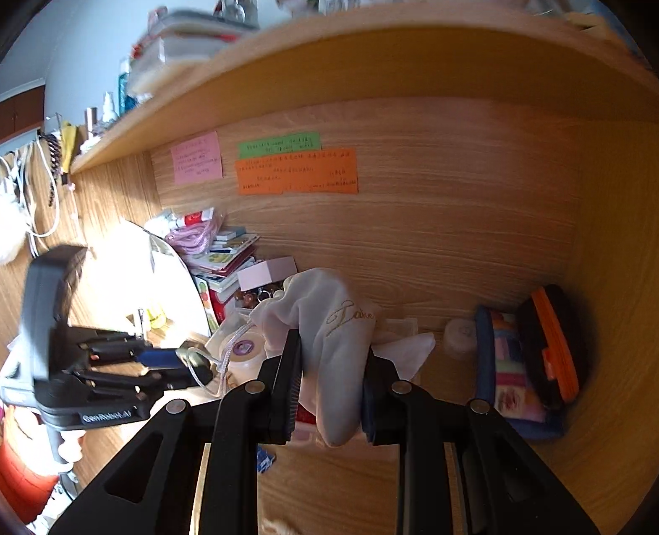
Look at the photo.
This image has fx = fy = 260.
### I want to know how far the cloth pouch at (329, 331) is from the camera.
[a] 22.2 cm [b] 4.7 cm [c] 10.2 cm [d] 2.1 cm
[c] 10.2 cm

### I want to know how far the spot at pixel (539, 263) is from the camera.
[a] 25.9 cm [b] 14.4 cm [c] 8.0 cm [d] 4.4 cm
[a] 25.9 cm

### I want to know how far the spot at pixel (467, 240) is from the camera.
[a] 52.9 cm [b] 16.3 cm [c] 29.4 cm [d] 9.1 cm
[c] 29.4 cm

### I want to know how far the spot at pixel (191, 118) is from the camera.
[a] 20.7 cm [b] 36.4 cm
[a] 20.7 cm

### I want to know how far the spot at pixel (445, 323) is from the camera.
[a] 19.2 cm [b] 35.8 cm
[b] 35.8 cm

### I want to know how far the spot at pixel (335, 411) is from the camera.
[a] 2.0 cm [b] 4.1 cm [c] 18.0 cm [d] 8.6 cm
[d] 8.6 cm

